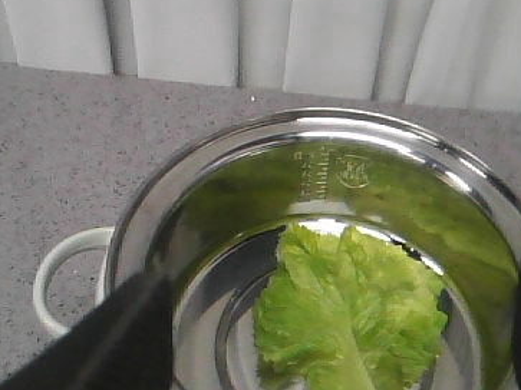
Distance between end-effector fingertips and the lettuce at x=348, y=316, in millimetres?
301
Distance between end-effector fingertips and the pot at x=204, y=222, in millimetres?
320
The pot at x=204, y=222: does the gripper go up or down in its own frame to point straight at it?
down
